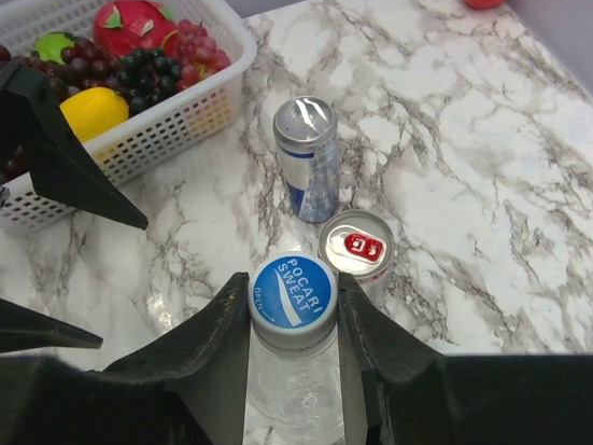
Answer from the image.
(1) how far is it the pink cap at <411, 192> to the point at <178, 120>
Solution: There isn't a pink cap in this view.
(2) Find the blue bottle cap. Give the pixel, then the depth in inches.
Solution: <293, 289>, 5.1 in
